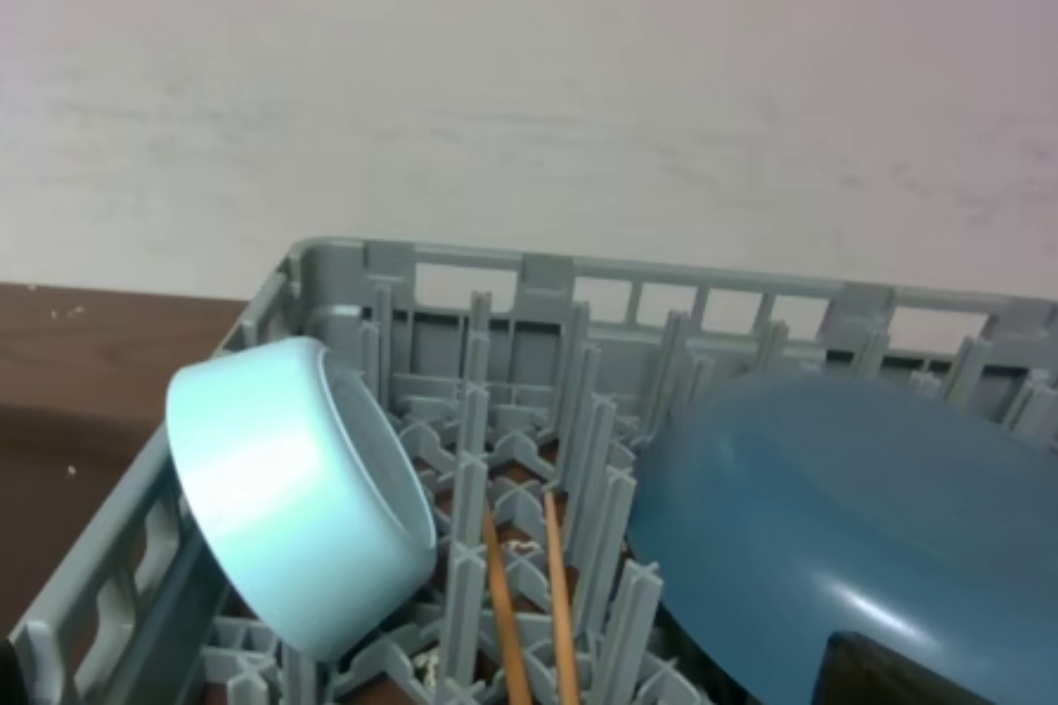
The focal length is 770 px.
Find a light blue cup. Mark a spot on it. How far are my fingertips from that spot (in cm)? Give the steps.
Where the fingertips would meet: at (421, 703), depth ≈ 9.5 cm
Light blue cup: at (297, 474), depth ≈ 23.1 cm
Forward = object depth - fingertip depth = 23.1 - 9.5 = 13.6 cm
Right of the fingertips ≈ -3.8 cm
Down from the fingertips ≈ -1.9 cm
Distance = √(forward² + right² + down²) = √(13.6² + (-3.8)² + (-1.9)²) = 14.2 cm
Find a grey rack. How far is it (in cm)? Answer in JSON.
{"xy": [507, 374], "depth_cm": 48.3}
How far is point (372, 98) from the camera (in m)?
0.546
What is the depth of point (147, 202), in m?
0.590
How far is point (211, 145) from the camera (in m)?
0.568
